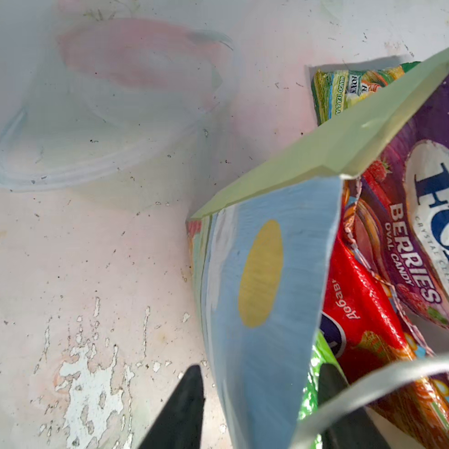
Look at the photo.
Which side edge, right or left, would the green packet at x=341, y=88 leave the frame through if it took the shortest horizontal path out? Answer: Right.
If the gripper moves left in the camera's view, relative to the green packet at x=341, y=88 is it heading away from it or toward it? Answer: Away from it.
